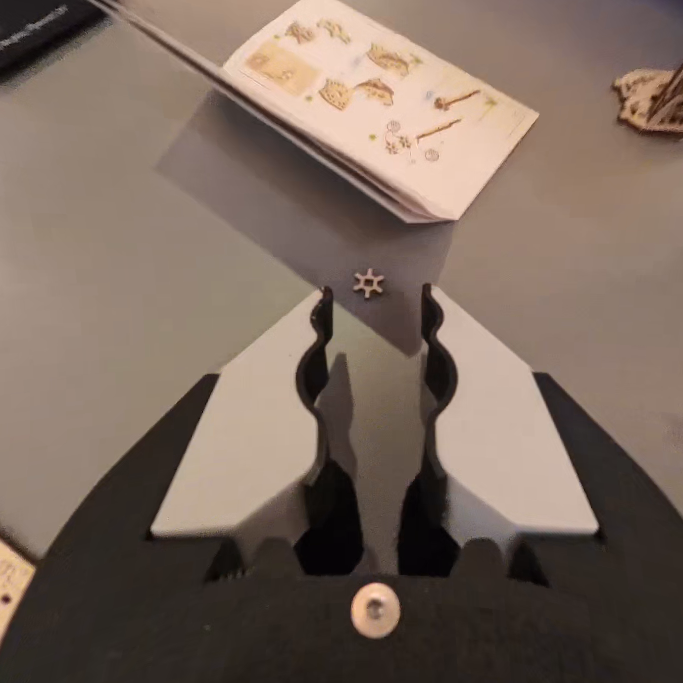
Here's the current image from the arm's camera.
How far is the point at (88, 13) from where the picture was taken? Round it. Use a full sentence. Relative to the camera, the point at (88, 13) sits at a depth of 24 centimetres.
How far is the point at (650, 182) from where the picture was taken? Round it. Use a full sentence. Relative to the camera, the point at (650, 182) sits at a depth of 20 centimetres.
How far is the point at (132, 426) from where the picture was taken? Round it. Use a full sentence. Relative to the camera, the point at (132, 426) sits at a depth of 18 centimetres.
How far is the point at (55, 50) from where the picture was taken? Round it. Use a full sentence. Relative to the camera, the point at (55, 50) sits at a depth of 25 centimetres.
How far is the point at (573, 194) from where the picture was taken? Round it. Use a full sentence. Relative to the camera, the point at (573, 194) sits at a depth of 20 centimetres.
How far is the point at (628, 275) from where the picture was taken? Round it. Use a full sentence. Relative to the camera, the point at (628, 275) sits at a depth of 19 centimetres.
